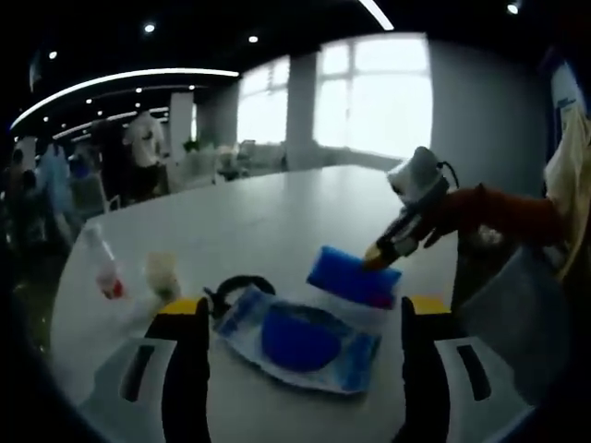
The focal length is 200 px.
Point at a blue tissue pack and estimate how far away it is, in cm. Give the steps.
Position in the image: (337, 272)
Edges: (347, 299), (361, 259)
Span in the image = sqrt((361 - 347)^2 + (299 - 259)^2) = 42 px
True span ≈ 6.4 cm
Distance from the camera = focal length * true span / span in the image = 200 * 6.4 / 42 = 30.5 cm
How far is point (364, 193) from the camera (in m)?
0.997
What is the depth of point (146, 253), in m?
0.385
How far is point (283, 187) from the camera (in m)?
1.018
